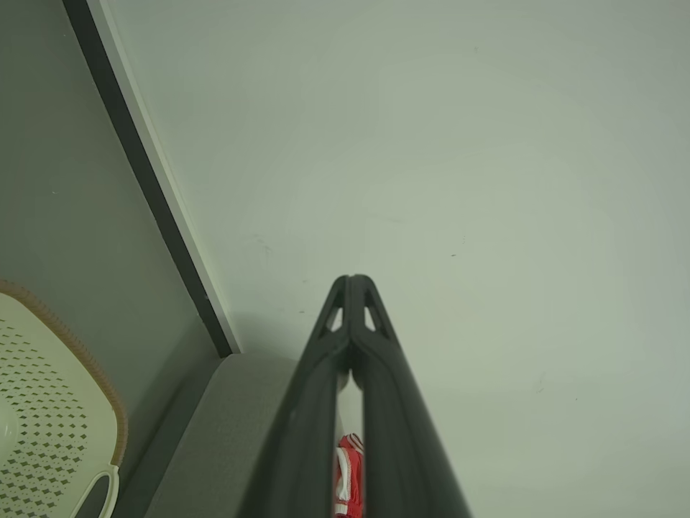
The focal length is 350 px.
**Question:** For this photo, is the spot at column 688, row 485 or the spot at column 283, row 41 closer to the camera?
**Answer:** The spot at column 283, row 41 sits closer.

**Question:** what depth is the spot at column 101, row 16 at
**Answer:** Looks like 50.0 centimetres.

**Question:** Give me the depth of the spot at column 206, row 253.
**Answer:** It's roughly 70.1 centimetres from the lens.

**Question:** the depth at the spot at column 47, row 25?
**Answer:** It's roughly 49.5 centimetres from the lens.

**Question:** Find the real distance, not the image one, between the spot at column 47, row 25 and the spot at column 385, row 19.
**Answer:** Just about 49.6 centimetres.

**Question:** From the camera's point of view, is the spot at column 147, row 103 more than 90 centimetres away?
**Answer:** Nope.

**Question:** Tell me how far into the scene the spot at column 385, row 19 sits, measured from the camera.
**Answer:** The spot at column 385, row 19 sits about 49.3 centimetres away.

